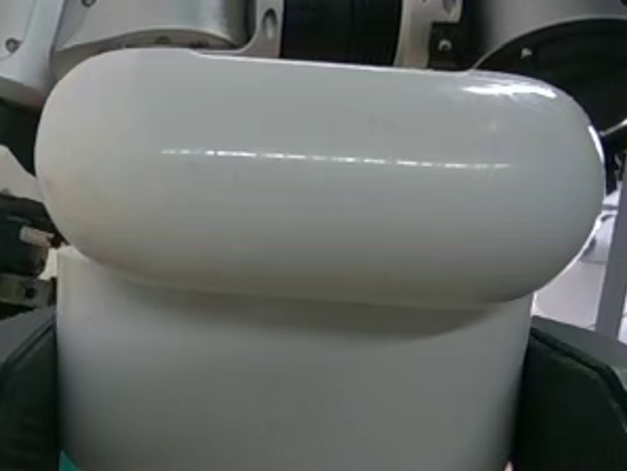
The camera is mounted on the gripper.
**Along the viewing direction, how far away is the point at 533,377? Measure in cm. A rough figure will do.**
That's 9cm.

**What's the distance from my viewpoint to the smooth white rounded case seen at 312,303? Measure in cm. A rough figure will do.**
8cm, roughly.

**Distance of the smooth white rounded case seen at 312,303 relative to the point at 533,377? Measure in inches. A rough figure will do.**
Around 1in, point to point.

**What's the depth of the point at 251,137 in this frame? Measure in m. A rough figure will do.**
Estimated at 0.08m.

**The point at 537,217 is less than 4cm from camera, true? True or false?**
false

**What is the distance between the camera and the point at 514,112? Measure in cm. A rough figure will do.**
Close to 8cm.

